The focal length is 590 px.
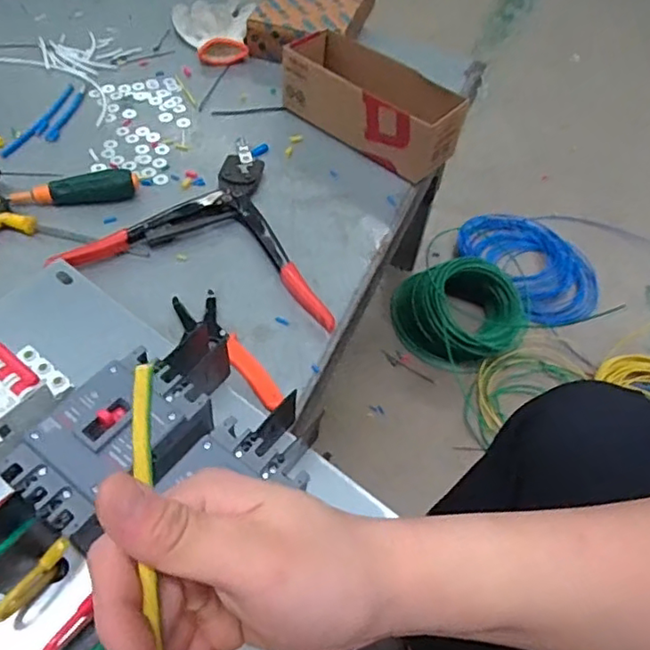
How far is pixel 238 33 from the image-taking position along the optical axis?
0.894m

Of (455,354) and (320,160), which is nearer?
(320,160)

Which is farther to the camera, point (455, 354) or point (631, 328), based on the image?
point (631, 328)

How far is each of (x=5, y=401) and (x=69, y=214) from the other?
306 millimetres

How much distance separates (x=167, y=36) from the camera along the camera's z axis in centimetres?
90.9

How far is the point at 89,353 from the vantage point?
0.512m

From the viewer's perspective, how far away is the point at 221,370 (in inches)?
19.72

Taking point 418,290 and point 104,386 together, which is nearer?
point 104,386

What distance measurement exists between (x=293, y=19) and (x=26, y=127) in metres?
0.399

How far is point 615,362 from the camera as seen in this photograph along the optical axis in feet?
3.693

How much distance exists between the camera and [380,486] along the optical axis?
959 millimetres

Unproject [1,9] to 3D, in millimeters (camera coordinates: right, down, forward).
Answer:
(-506, -494, 931)

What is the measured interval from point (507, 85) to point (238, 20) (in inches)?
46.41

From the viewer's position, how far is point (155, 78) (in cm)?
84.4

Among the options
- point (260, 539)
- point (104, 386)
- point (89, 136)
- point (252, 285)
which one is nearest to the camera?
point (260, 539)

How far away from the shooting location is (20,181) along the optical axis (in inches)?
27.16

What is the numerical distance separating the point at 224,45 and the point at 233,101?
0.120 m

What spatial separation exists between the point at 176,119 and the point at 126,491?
0.671 meters

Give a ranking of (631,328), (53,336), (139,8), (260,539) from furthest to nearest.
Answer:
(631,328)
(139,8)
(53,336)
(260,539)

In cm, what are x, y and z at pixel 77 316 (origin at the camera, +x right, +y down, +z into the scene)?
(-22.6, -0.8, 54.1)

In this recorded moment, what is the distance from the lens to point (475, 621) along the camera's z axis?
248mm

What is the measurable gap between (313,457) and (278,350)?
12.1 cm

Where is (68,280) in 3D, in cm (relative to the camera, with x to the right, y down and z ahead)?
(-24.6, -4.3, 56.9)
